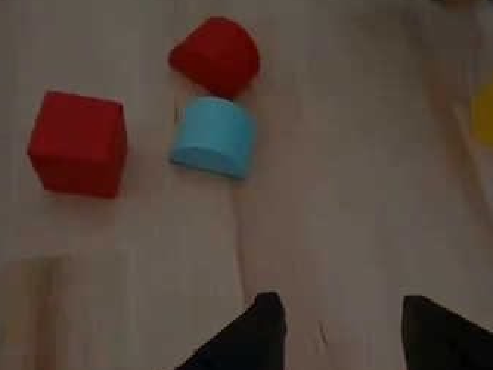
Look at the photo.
<question>Suppose a straight sweep across the picture passes the red block at (217, 55) and then the red cube at (77, 142). Does it end on the left or right side?</question>
<answer>left</answer>
<question>From the camera's view, does putting your hand on the right side of the red block at (217, 55) and pushing move the red block at (217, 55) toward the red cube at (77, 142)?</question>
<answer>yes</answer>
